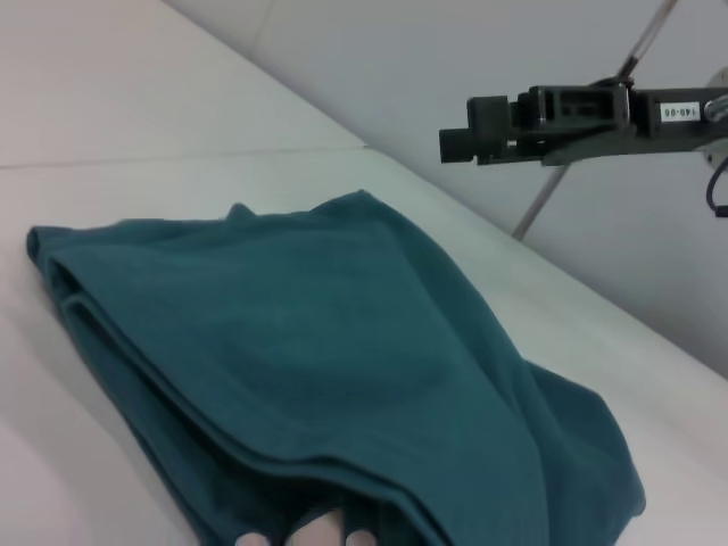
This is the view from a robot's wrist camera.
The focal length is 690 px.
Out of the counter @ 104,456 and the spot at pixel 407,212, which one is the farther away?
spot at pixel 407,212

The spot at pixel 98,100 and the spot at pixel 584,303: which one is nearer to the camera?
spot at pixel 98,100

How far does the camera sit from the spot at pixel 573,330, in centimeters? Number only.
58.0

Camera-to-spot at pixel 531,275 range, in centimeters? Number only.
65.3

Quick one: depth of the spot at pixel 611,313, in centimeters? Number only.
66.5

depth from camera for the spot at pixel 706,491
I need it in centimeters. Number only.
44.5

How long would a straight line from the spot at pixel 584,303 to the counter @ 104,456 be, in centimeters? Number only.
50.9

